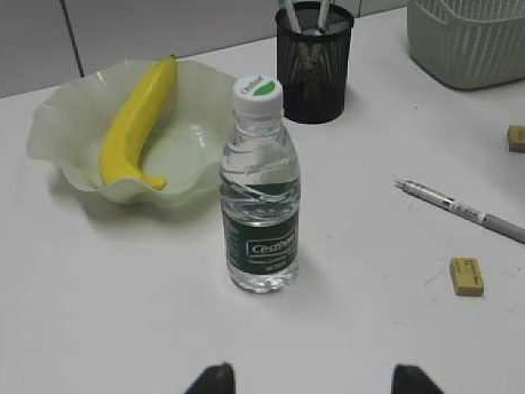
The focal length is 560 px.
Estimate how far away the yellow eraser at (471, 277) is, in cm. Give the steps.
Real size: about 2.4 cm
Edge pixels: (452, 277), (482, 277)
Size in pixels = 482 - 452 = 30 px
Depth = focal length * real size / size in pixels = 560 * 2.4 / 30 = 44.8 cm
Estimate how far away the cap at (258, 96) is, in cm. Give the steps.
Real size: about 3.0 cm
Edge pixels: (233, 96), (281, 96)
Size in pixels = 281 - 233 = 48 px
Depth = focal length * real size / size in pixels = 560 * 3.0 / 48 = 35.0 cm
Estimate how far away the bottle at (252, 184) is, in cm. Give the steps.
Real size: about 5.4 cm
Edge pixels: (221, 184), (299, 184)
Size in pixels = 299 - 221 = 78 px
Depth = focal length * real size / size in pixels = 560 * 5.4 / 78 = 38.8 cm
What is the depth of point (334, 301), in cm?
45.5
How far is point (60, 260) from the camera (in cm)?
47.9
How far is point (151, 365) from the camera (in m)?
0.410
